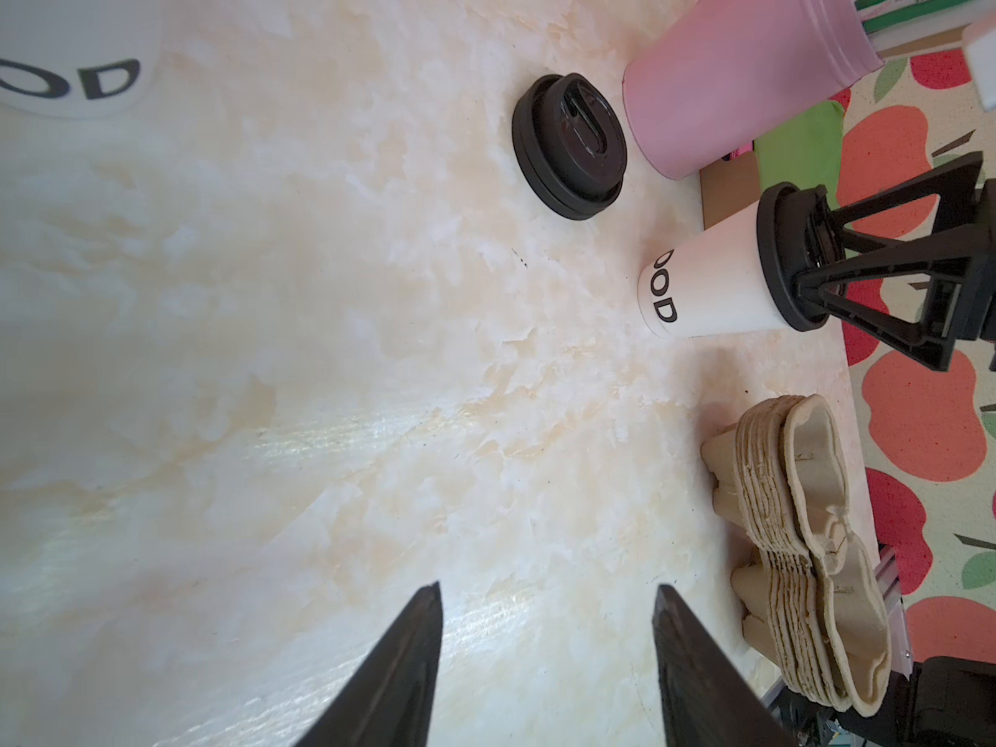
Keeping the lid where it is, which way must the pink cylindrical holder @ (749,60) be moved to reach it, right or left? left
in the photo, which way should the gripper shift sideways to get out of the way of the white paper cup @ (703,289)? left
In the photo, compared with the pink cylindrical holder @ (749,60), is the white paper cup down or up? down
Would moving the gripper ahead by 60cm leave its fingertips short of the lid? no
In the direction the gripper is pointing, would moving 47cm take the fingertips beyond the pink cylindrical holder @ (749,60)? yes
